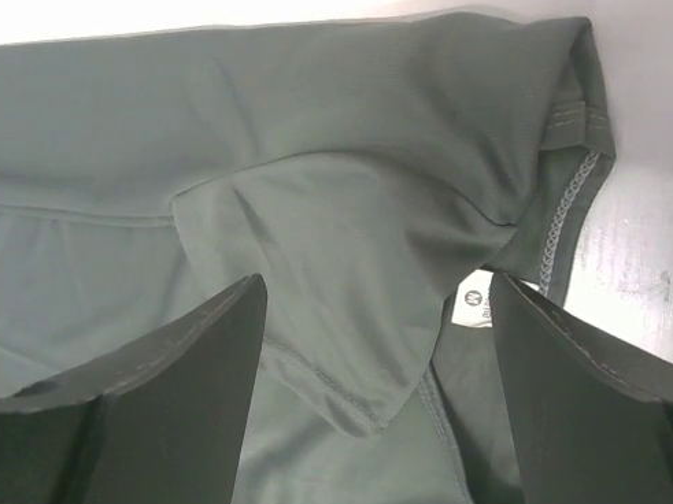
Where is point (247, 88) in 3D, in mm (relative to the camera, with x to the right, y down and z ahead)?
(-40, -74, 242)

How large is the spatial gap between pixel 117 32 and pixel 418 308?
0.680 ft

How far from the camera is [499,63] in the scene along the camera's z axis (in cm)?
17.1

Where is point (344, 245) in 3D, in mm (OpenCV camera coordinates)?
(4, -3, 243)

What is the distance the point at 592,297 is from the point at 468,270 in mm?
47

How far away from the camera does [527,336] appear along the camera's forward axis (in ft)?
0.371

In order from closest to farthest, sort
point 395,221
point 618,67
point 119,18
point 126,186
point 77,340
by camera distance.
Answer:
point 618,67
point 395,221
point 119,18
point 126,186
point 77,340

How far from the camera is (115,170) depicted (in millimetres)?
313

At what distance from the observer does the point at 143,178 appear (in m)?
0.302

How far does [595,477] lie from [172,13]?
0.258 metres

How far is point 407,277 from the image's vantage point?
0.231 metres

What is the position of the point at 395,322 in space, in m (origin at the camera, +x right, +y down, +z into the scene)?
(0.027, 0.032, 0.243)

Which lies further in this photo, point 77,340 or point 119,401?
point 77,340

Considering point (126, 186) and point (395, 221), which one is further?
point (126, 186)

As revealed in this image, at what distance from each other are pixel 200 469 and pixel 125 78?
23.6 cm

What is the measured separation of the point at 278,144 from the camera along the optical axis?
0.797ft

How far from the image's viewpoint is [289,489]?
0.328 metres

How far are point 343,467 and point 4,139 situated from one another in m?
0.303

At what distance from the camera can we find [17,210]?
38.9 cm

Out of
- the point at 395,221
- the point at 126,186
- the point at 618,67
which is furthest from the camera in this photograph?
the point at 126,186

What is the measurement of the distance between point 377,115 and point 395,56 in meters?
0.023

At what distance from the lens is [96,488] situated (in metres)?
0.068

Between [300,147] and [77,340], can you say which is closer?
[300,147]
